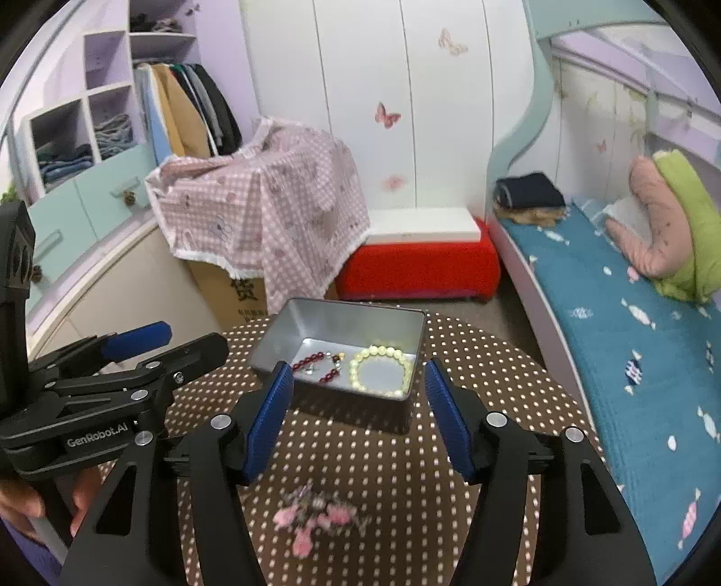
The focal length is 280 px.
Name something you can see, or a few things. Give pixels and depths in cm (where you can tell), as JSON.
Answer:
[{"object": "pale yellow bead bracelet", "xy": [383, 368]}, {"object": "blue cover", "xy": [631, 338]}, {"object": "brown dotted round table", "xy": [383, 451], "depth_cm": 21.6}, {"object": "dark red bead bracelet", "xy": [318, 365]}, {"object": "pink checked cloth", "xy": [271, 203], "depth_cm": 67.8}, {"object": "open metal tin", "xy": [343, 316], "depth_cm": 28.4}]

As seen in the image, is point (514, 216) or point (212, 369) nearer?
point (212, 369)

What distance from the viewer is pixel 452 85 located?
0.953m

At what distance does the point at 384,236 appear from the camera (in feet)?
3.945

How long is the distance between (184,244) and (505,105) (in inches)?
59.33

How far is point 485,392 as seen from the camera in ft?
0.793

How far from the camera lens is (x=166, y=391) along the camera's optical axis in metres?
0.088

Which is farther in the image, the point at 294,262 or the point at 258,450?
the point at 294,262

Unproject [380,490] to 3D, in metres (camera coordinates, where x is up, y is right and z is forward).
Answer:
(-0.154, 0.021, 0.189)

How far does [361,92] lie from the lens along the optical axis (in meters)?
1.049

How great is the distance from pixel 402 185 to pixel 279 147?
0.648m

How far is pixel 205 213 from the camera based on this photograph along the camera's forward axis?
2.386 feet

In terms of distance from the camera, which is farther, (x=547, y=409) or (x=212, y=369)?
(x=547, y=409)

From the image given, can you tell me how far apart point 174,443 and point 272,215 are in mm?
701

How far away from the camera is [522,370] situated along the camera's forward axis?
25.0 centimetres

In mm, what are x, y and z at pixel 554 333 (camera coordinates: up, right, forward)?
(-97, 580, 658)

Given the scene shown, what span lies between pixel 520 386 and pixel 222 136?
1401 millimetres

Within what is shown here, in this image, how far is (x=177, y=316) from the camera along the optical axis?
34.40 inches
